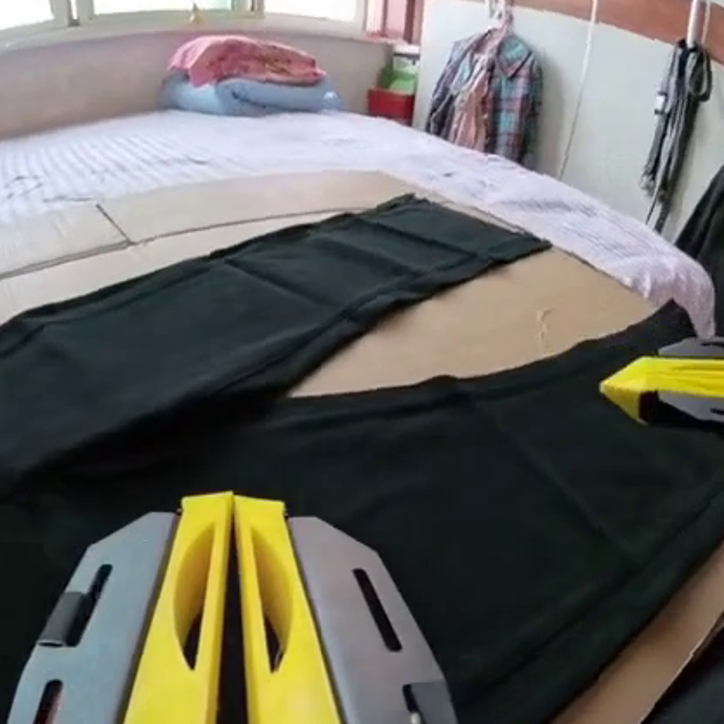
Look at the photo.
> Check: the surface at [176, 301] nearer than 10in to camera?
nope
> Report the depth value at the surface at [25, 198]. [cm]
103cm
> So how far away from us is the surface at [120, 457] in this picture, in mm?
319mm
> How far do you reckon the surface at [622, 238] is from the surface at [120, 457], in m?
1.39m
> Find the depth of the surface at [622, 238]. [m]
1.30m
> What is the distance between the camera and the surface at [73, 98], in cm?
204cm
